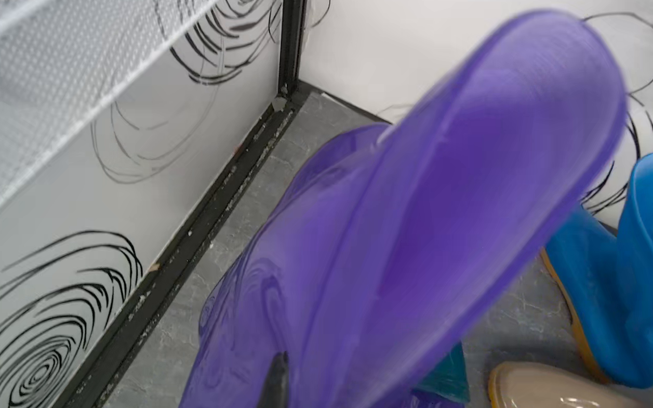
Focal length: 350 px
1. What is the distance between the camera and the spot at pixel <239, 76> in cm?
48.9 cm
2. I need to know which is nearer the camera, the spot at pixel <204, 71> or the spot at pixel <227, 212>.
the spot at pixel <204, 71>
3. I want to know how far the spot at pixel <204, 71> is from the spot at pixel <295, 70>. Use cm.
26.5 cm
4. Depth of the spot at pixel <312, 349> from the viewer in cm?
8.8 cm
5. Which of the two, the spot at pixel <221, 64> or the spot at pixel <295, 70>, is further from the camera?
the spot at pixel <295, 70>
6. Is the spot at pixel <408, 48> more distant from the camera than 20 cm? Write 1 for yes and 0 for no.
1
7. what is distance between the spot at pixel <221, 64> and the spot at pixel <239, 76>
Use cm.
5.9 cm
